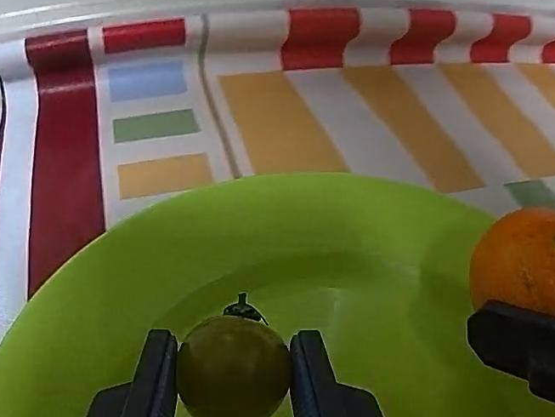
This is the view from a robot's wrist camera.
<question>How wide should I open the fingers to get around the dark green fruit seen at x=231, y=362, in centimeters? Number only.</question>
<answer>2.6</answer>
